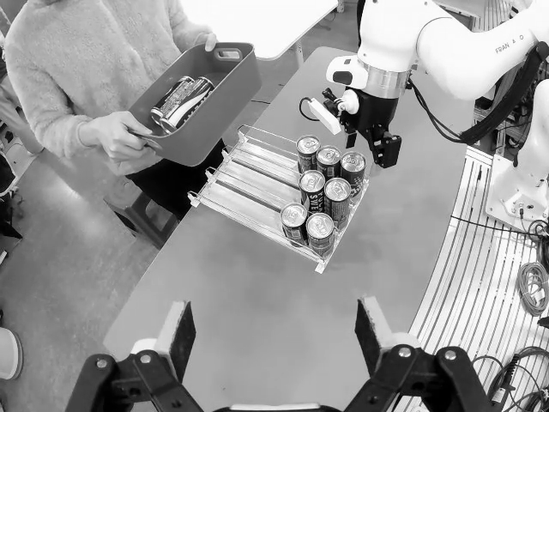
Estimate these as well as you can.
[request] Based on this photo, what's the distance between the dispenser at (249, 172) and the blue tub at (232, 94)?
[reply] 23 centimetres
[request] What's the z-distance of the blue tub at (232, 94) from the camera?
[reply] 62 centimetres
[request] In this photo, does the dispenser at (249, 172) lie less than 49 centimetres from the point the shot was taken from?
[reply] Nope
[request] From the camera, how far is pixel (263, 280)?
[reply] 66 centimetres
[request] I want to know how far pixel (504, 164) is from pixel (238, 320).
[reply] 95 centimetres
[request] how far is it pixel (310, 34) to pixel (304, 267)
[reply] 266 centimetres
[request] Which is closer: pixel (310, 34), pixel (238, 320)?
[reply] Pixel (238, 320)
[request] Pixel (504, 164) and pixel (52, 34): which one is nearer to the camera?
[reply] Pixel (52, 34)
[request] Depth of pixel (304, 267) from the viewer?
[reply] 66 centimetres
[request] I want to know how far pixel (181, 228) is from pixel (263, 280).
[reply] 25 centimetres
